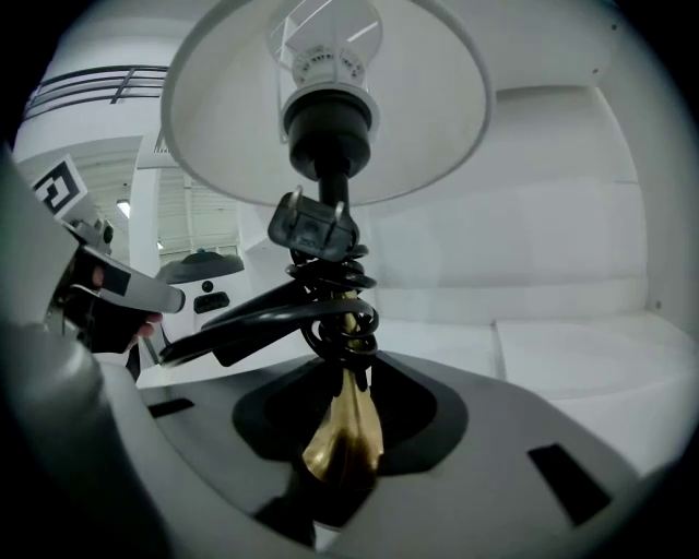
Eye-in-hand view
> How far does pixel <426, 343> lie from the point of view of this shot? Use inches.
11.1 in
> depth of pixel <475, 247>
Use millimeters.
294 mm
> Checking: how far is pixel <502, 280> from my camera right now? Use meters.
0.264 m
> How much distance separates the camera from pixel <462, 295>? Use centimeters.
31.9 cm
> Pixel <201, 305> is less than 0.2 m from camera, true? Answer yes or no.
no
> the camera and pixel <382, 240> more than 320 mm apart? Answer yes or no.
yes
